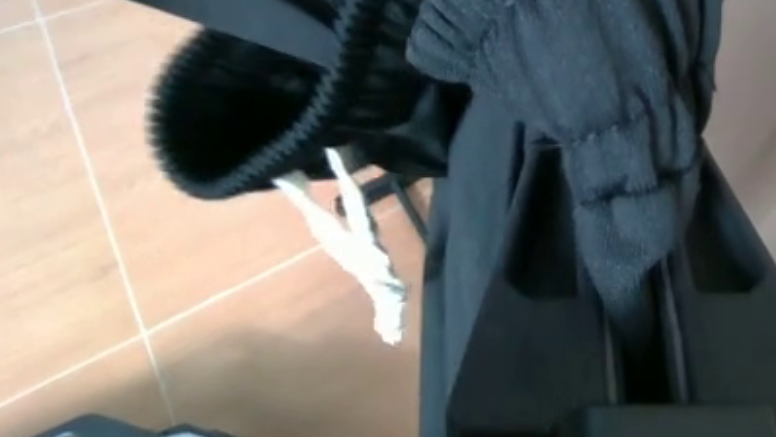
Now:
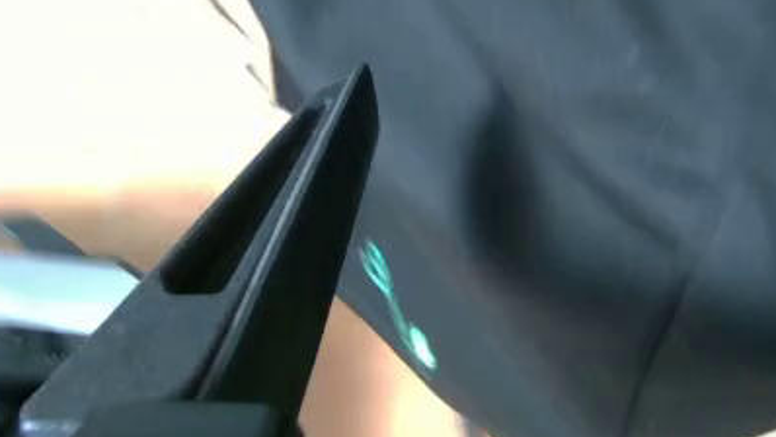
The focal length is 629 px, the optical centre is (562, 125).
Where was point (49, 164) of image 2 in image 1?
[92, 360]
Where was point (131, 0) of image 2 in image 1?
[113, 179]
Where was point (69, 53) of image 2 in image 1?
[73, 250]
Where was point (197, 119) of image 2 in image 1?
[213, 268]
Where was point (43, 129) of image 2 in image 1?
[75, 329]
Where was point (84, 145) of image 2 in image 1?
[118, 330]
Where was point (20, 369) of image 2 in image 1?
out of view
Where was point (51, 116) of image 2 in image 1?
[78, 314]
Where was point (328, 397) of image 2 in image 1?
out of view
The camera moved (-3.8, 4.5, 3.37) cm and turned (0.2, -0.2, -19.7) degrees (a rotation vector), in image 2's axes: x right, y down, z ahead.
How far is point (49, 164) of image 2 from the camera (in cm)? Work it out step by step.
In image 1: (92, 360)
Lens distortion: too large to triangulate
Depth by eye ~ 100.8 cm
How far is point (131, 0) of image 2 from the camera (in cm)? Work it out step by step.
In image 1: (113, 179)
Lens distortion: too large to triangulate
Depth by eye ~ 119.0 cm
